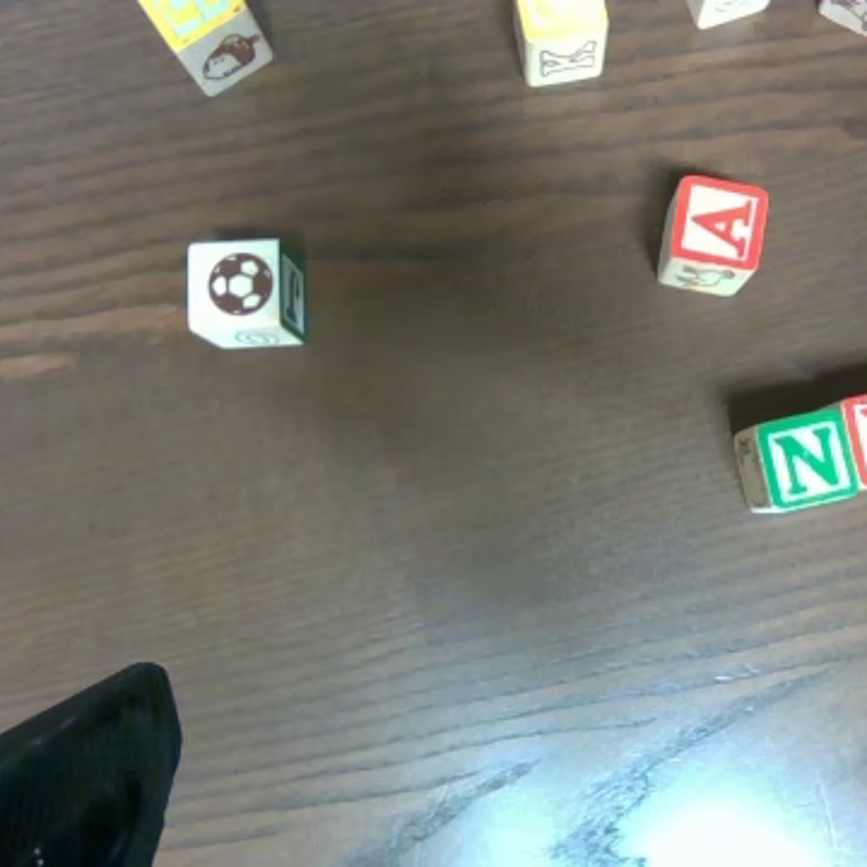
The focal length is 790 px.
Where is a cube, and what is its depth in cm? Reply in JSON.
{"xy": [716, 220], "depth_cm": 26.0}
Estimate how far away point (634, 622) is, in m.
0.275
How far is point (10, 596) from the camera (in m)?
0.272
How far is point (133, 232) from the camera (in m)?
0.287
